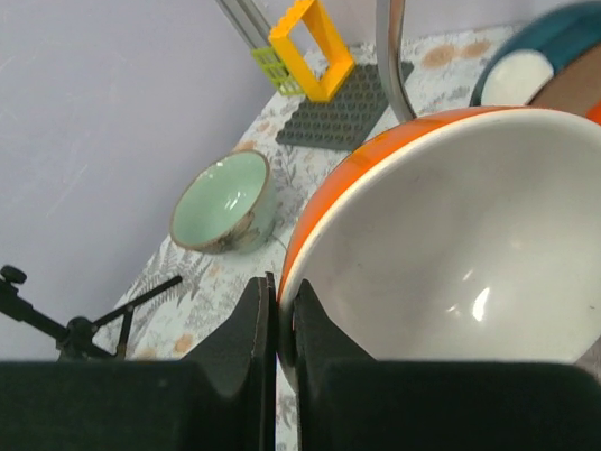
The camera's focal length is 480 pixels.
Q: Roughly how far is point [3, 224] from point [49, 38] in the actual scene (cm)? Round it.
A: 21 cm.
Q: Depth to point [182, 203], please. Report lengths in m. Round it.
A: 0.50 m.
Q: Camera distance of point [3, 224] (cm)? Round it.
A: 52 cm.
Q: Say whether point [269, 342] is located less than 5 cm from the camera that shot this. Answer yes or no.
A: No.
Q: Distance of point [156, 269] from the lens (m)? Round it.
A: 0.57 m.
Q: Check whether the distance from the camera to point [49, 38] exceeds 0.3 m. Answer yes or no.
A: Yes.
